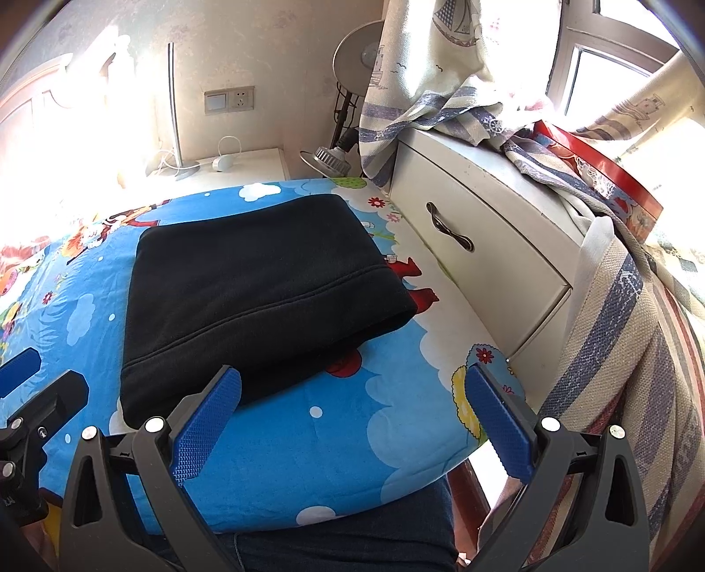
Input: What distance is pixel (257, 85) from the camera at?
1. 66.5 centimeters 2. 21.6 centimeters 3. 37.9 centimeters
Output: 1
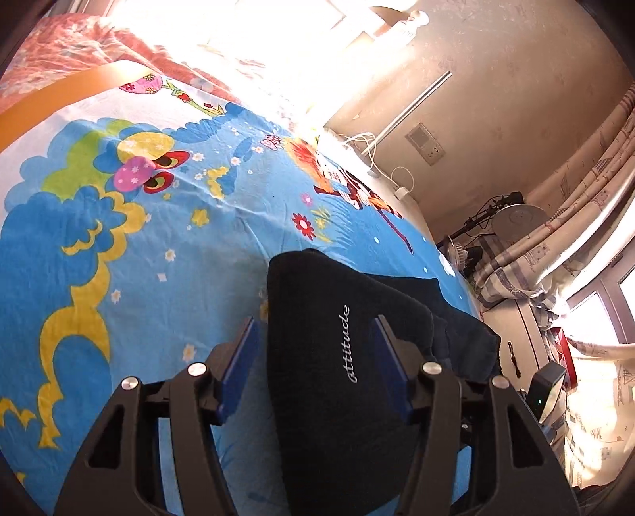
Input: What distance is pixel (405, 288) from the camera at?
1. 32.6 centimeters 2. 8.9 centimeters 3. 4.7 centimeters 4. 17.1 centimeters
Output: 1
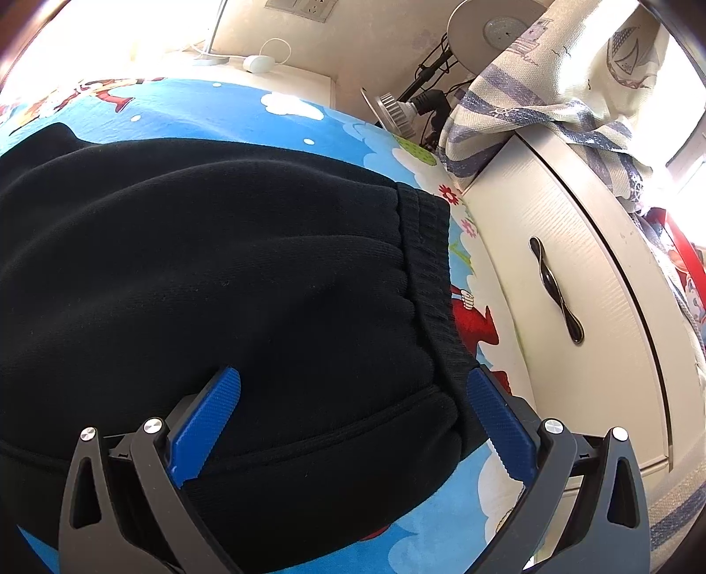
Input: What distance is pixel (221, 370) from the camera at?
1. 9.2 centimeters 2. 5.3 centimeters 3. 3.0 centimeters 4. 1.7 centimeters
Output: 1
